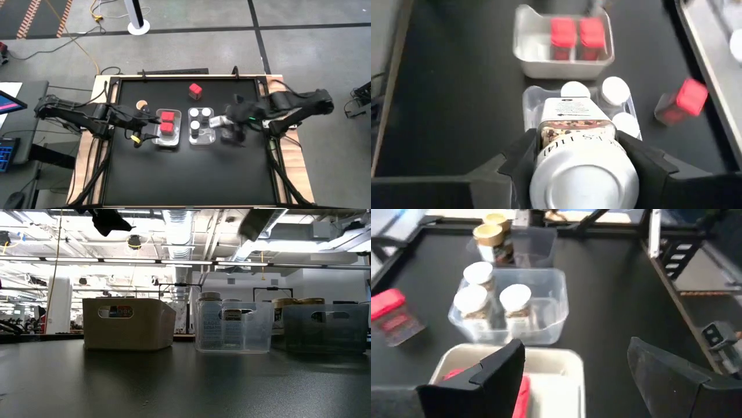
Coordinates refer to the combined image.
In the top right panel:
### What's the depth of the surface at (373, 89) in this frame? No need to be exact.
approximately 15 inches

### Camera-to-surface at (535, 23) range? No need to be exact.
approximately 17 inches

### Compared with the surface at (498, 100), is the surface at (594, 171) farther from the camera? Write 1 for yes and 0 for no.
0

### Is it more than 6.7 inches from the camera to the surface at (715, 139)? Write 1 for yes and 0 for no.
1

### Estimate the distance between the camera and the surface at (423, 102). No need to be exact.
approximately 16 inches

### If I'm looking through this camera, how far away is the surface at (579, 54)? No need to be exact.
approximately 16 inches

